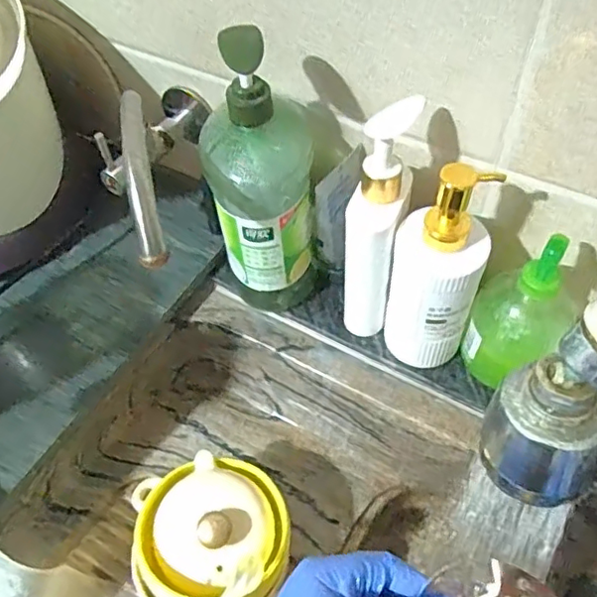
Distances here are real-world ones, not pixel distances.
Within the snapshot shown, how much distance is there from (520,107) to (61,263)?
48.0 cm

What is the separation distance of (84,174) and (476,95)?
42.0 centimetres

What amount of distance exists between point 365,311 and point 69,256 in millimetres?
330

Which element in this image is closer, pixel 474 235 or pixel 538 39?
pixel 538 39

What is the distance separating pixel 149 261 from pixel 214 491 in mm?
230

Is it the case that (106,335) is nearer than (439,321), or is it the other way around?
(439,321)

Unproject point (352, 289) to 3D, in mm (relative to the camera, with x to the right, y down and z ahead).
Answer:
(50, -9, 550)

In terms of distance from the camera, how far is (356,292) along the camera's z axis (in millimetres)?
549

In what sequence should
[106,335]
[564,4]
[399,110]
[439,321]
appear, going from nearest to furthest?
1. [564,4]
2. [399,110]
3. [439,321]
4. [106,335]

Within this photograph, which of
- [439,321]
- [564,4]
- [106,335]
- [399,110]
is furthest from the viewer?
[106,335]

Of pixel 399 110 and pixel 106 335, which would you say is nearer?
pixel 399 110

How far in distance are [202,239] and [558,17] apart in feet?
1.388

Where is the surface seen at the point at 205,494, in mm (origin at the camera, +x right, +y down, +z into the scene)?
(-81, 172, 523)

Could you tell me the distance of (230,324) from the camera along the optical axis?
2.084ft

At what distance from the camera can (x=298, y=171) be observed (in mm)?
506

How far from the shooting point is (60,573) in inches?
18.97

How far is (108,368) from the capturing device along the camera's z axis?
1.863ft

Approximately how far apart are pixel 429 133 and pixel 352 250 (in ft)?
0.377

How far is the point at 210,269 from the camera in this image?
64.4 cm

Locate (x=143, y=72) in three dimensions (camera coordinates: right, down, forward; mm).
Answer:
(-166, -241, 636)

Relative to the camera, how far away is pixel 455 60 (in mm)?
434

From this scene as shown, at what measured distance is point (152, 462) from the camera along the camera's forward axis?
628 mm

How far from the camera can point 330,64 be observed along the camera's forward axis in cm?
49.5
